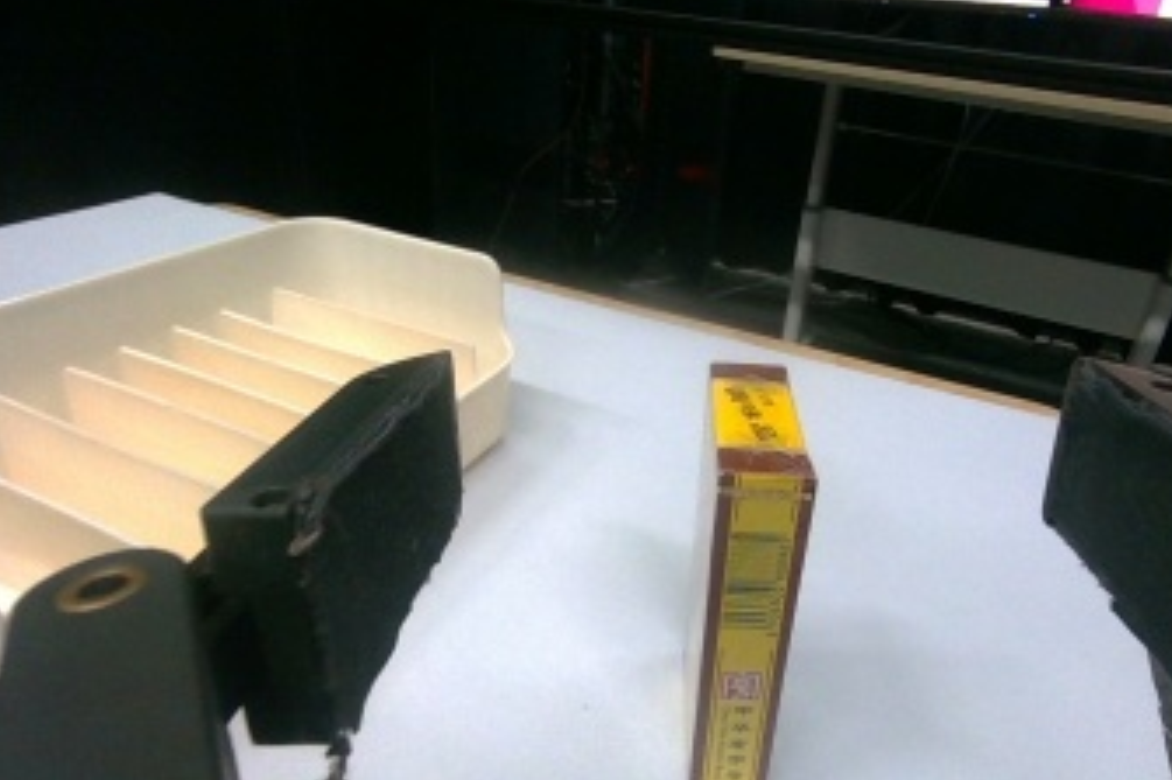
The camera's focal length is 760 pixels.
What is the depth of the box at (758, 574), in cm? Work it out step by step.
Real size ≈ 2.3 cm
Opposite edges: (708, 571), (799, 577)
Size in the image = √((799 − 708)² + (577 − 571)²) = 91 px
Distance = focal length × real size / size in the image = 760 × 2.3 / 91 = 19.2 cm
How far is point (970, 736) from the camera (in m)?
0.265
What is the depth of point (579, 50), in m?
2.125
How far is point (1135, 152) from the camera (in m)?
1.684
